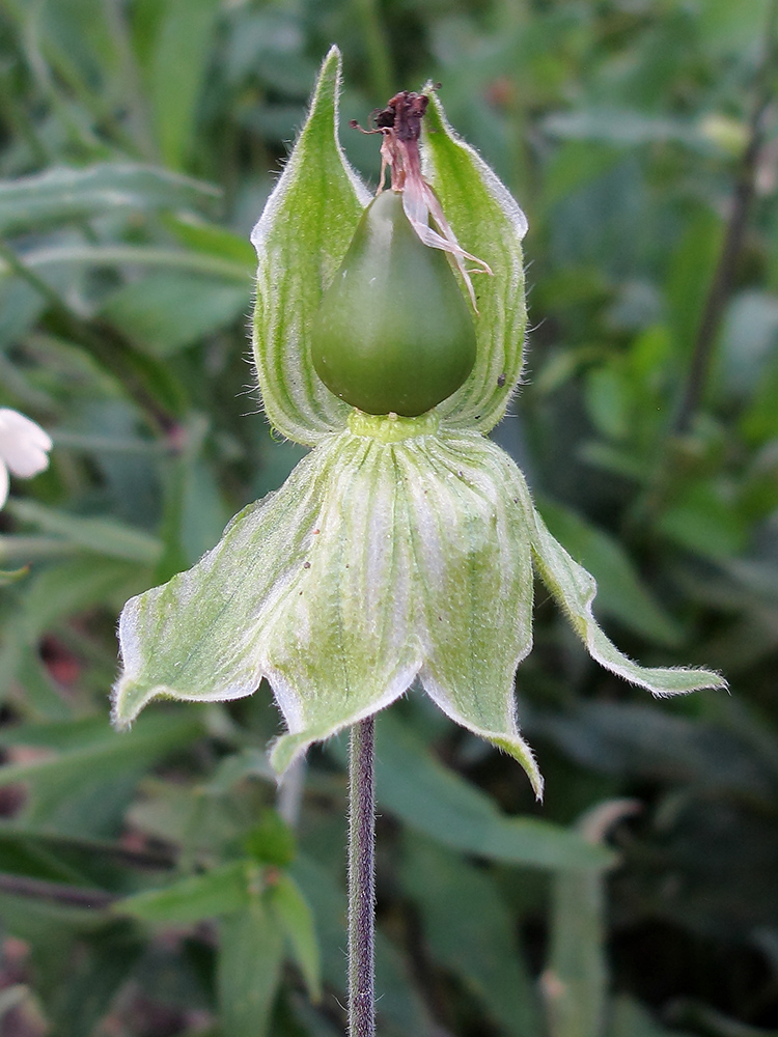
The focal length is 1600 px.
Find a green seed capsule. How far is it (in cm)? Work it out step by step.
Pixel: (392, 319)
Edges: (386, 191), (396, 413)
Size in pixels = √((396 - 386)² + (413 - 191)²) = 222 px
Actual size ≈ 1.5 cm
Distance = focal length · actual size / size in pixels = 1600 · 1.5 / 222 = 10.8 cm
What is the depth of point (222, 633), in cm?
11.2
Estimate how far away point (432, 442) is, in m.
0.11
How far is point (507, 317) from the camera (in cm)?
11.7
